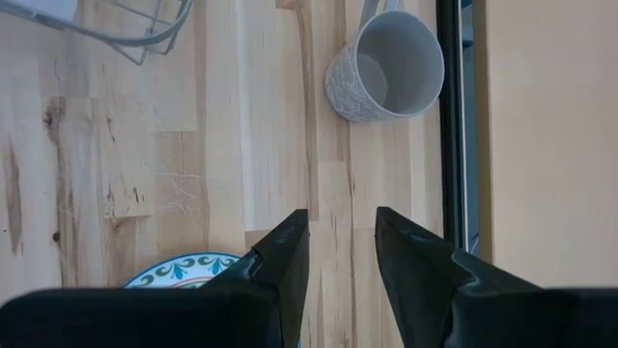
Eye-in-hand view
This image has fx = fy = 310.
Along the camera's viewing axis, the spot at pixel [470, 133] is 45.7 centimetres out.
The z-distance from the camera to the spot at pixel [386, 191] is 40.5 centimetres.
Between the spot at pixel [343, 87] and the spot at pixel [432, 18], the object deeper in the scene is the spot at pixel [432, 18].
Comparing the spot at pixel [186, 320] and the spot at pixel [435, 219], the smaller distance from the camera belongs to the spot at pixel [186, 320].
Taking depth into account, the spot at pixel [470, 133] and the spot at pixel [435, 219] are 13.9 centimetres apart.
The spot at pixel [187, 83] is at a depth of 32.1 centimetres.
